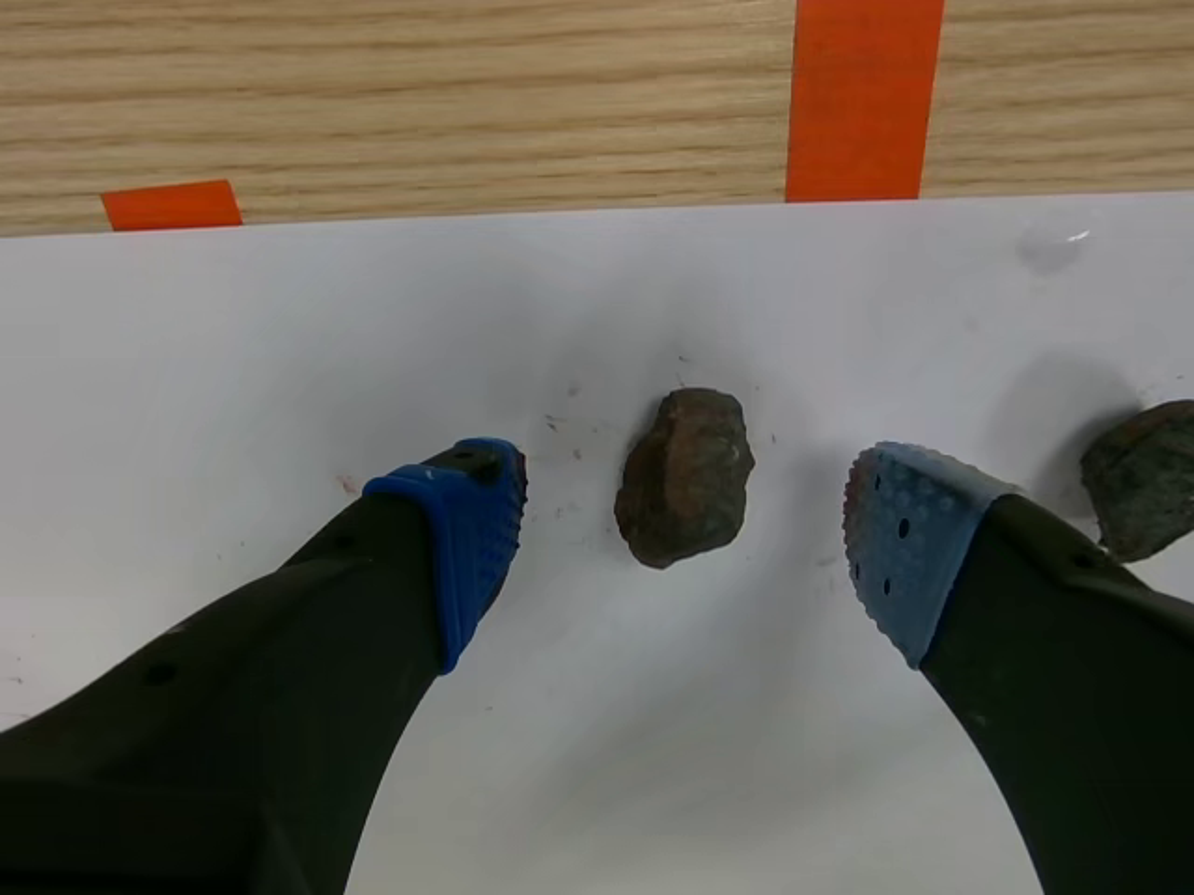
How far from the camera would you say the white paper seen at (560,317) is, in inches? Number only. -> 4.7
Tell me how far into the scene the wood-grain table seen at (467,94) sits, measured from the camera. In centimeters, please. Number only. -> 10.6
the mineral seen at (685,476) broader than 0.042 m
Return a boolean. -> false
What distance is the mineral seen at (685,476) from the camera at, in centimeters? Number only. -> 11.2
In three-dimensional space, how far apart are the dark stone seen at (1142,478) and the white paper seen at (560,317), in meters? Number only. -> 0.096
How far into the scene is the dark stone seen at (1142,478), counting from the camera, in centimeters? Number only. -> 11.4
